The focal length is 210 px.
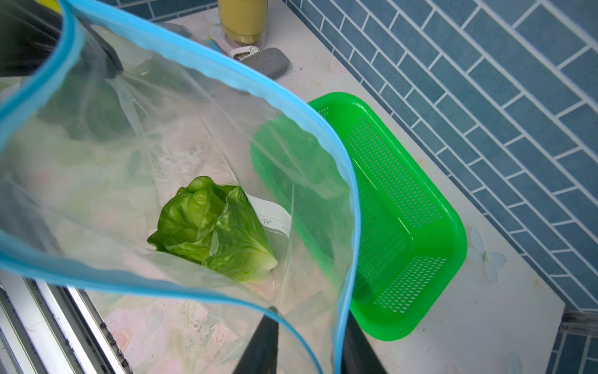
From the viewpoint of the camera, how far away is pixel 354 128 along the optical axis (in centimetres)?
46.0

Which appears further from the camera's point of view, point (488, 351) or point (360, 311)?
point (488, 351)

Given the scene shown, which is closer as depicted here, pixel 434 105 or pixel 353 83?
pixel 434 105

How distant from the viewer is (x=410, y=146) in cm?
57.3

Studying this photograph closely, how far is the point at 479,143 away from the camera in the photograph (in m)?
0.463

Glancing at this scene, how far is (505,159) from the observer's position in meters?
0.442

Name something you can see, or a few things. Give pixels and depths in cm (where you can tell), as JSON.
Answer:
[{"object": "grey case", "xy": [265, 62], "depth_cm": 51.6}, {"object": "chinese cabbages", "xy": [214, 230]}, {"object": "empty green basket", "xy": [405, 227], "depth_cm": 46.2}]

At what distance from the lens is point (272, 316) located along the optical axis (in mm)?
88

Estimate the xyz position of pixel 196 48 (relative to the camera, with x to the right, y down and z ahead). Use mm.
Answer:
(-53, -68, 105)

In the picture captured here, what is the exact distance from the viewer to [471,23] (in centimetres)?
38.8

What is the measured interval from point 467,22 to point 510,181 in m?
0.312

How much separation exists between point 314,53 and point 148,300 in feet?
2.191

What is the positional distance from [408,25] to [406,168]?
12.30 inches

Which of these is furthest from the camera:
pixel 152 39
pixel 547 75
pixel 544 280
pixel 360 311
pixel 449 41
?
pixel 544 280

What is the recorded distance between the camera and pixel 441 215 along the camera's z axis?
0.391 metres

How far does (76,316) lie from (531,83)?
2.626 ft

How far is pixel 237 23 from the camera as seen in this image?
480 mm

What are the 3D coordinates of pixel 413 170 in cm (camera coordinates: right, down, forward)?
(21.3, -4.1, 40.2)
